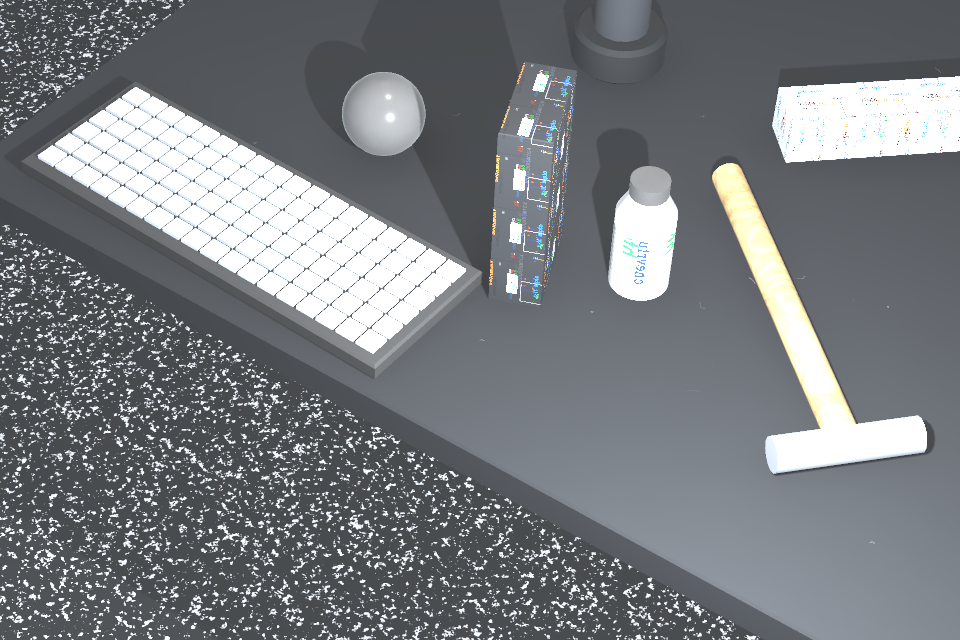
[INFO] the ball width (real): 0.2 feet
[INFO] distance camera to the keyboard: 5.4 feet
[INFO] the box at (531, 183) camera range: 5.0 feet
